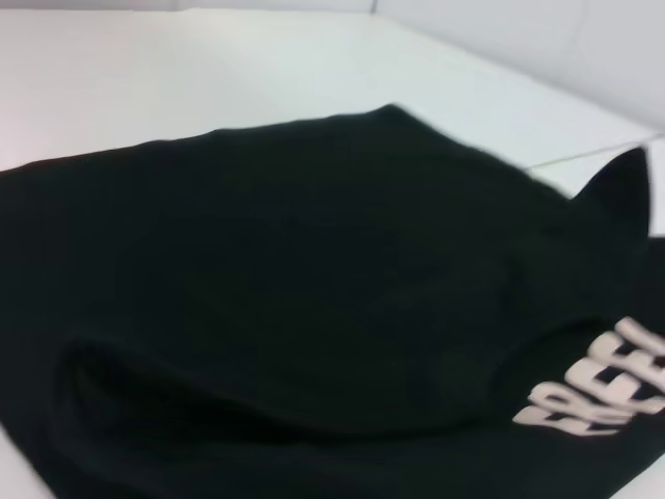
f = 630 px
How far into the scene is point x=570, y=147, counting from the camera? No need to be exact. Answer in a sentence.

From the viewpoint of this photo, point x=570, y=147 is 74 centimeters away.

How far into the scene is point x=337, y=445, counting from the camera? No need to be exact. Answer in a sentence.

From the viewpoint of this photo, point x=337, y=445 is 29 centimeters away.

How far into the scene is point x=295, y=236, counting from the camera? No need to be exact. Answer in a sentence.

From the viewpoint of this photo, point x=295, y=236 is 44 centimeters away.

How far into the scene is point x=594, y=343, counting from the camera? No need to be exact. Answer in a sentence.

From the viewpoint of this photo, point x=594, y=343 is 39 centimeters away.

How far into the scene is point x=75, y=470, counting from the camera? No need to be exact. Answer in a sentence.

From the viewpoint of this photo, point x=75, y=470 is 25 centimeters away.

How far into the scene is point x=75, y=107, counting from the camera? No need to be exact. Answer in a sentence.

From the viewpoint of this photo, point x=75, y=107 is 56 centimeters away.

